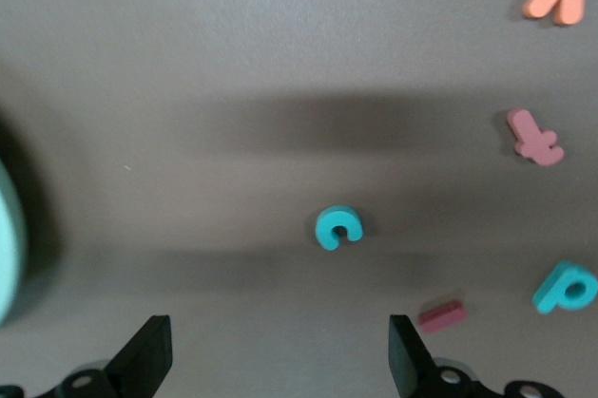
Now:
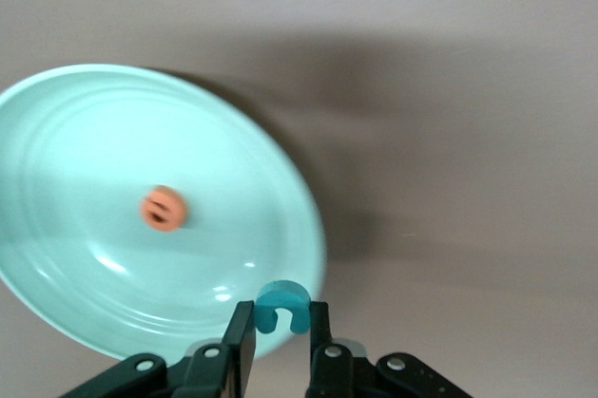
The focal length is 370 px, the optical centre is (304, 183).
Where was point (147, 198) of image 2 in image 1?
out of view
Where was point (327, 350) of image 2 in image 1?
on the gripper
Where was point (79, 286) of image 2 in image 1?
out of view
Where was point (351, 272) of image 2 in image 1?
[92, 222]
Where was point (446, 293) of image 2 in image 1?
[194, 232]
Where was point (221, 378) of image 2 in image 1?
on the gripper
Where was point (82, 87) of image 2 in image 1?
out of view
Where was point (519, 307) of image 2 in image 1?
[277, 238]
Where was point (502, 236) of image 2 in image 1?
[220, 156]
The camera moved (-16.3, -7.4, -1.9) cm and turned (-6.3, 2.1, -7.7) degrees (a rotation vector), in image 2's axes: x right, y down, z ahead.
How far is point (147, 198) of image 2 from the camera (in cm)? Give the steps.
Match in image 1: out of view, so can't triangulate
Depth ≈ 20.9 cm
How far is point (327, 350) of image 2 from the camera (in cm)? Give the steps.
Match in image 1: it moves with the camera, so can't triangulate
Depth ≈ 11.7 cm
